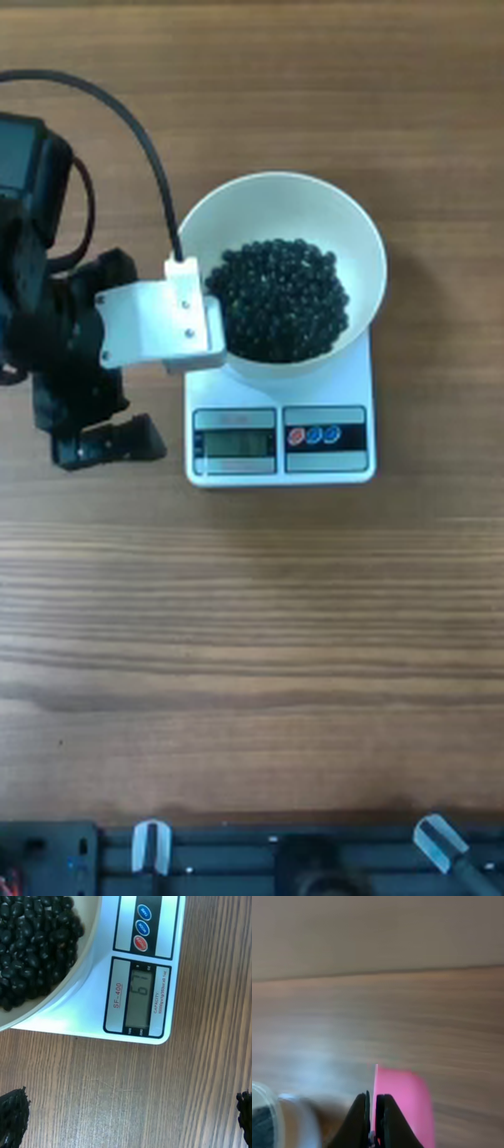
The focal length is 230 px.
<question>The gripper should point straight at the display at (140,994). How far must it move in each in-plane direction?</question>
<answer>0.1 cm to the right, 0.5 cm up</answer>
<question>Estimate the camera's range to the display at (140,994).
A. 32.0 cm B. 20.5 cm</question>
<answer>B</answer>
